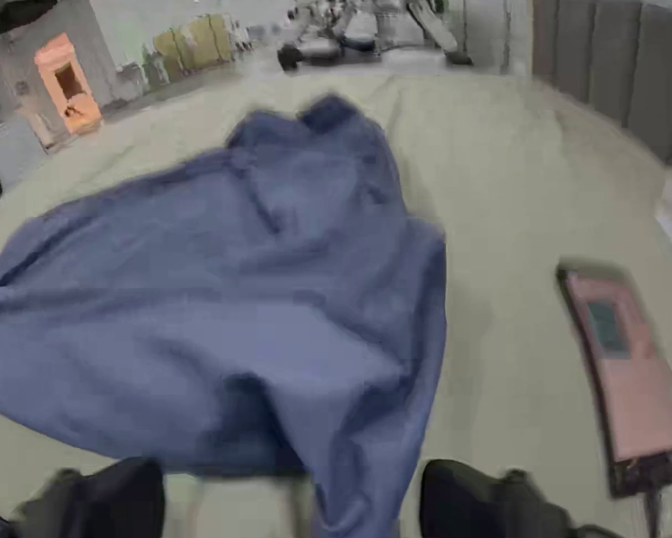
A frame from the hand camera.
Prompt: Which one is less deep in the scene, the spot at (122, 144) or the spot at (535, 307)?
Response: The spot at (535, 307)

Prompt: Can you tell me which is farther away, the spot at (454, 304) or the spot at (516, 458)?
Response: The spot at (454, 304)

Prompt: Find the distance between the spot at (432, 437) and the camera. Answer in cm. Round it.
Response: About 14 cm

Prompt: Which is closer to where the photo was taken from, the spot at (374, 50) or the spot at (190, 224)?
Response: The spot at (190, 224)

